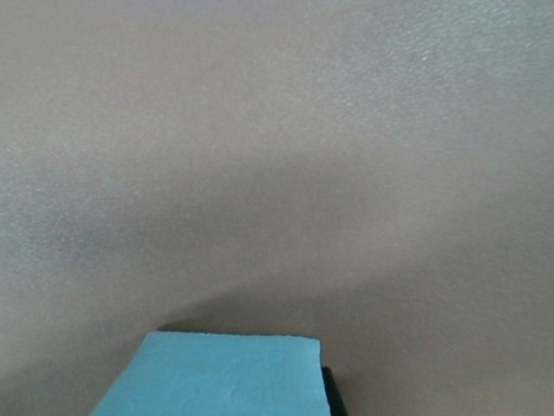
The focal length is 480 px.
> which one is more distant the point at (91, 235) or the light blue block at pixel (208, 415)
Looks like the point at (91, 235).
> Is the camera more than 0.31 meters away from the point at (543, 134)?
no
